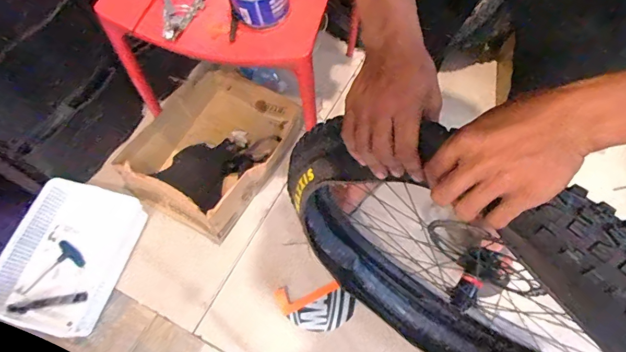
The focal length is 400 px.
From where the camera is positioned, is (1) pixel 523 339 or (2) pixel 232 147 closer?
(1) pixel 523 339

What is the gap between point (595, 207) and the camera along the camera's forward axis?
310mm

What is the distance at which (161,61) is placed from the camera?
1.125 meters

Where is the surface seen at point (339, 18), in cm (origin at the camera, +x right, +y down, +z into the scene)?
(8.2, -48.1, 122.2)

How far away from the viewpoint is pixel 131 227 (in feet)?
3.272

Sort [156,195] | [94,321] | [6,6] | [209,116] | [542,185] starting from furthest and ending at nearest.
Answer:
[209,116]
[156,195]
[94,321]
[6,6]
[542,185]

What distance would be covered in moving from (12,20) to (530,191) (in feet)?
2.919

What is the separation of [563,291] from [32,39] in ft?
3.179

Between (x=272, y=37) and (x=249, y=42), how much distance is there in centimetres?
4.2

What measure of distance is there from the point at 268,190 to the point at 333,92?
374 millimetres

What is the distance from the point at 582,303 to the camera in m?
0.327

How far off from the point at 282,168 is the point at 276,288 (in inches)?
12.61

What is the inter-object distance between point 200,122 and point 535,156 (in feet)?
3.176

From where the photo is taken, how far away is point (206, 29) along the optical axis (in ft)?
2.467

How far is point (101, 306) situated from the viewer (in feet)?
3.027

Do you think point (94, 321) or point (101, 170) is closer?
point (94, 321)

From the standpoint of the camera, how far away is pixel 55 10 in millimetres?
818

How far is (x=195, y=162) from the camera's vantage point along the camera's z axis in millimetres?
1078

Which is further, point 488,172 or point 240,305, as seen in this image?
point 240,305

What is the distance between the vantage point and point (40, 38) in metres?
0.814

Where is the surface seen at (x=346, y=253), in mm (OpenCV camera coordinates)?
(76, 171, 878)

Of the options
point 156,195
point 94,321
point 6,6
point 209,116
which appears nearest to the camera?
point 6,6

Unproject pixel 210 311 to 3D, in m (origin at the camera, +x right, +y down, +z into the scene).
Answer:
(-0.238, 0.315, 0.935)
